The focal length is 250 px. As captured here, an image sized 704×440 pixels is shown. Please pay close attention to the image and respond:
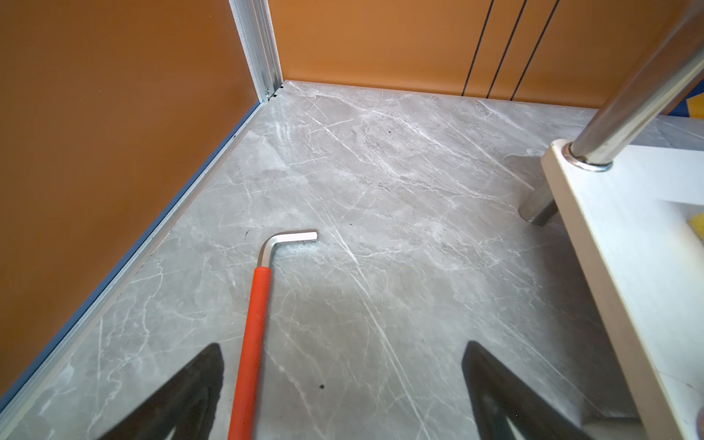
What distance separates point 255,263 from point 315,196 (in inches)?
3.42

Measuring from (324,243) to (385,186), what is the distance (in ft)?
0.297

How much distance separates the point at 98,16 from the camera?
20.3cm

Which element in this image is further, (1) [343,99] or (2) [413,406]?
(1) [343,99]

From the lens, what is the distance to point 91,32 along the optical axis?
0.200 m

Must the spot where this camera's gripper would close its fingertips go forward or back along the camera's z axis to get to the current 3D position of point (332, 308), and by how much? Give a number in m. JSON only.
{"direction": "forward", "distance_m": 0.094}

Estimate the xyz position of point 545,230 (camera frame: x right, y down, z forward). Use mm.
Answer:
(182, 12, 223)

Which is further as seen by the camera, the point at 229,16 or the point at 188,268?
the point at 229,16

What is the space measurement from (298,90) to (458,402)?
1.339 ft

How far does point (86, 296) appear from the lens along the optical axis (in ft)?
0.694

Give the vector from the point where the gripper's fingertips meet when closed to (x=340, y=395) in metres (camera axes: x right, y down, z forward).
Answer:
(-0.003, 0.056, 0.062)

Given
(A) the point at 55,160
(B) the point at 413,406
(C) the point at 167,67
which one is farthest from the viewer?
(C) the point at 167,67

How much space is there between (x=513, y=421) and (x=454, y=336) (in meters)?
0.110

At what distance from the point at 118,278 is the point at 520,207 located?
377 mm

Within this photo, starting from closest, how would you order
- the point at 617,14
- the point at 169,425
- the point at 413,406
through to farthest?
1. the point at 169,425
2. the point at 413,406
3. the point at 617,14

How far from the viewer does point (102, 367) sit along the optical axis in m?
0.172

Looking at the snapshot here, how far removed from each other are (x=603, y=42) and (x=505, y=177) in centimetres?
24.0

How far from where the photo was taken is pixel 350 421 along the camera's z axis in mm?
149

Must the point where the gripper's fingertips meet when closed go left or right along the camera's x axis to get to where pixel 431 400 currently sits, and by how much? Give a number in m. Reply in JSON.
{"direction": "right", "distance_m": 0.055}

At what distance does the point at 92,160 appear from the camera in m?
0.213

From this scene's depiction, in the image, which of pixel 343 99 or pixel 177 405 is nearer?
pixel 177 405

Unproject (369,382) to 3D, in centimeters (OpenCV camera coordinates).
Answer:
(1.6, 10.1, 16.0)

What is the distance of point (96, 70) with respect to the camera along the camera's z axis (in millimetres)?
207

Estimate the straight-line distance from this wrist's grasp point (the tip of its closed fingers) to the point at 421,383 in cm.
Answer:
9.5

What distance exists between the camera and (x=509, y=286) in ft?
0.635

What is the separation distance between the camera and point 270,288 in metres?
0.200

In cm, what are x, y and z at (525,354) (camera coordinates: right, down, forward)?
(12.2, 8.7, 16.6)
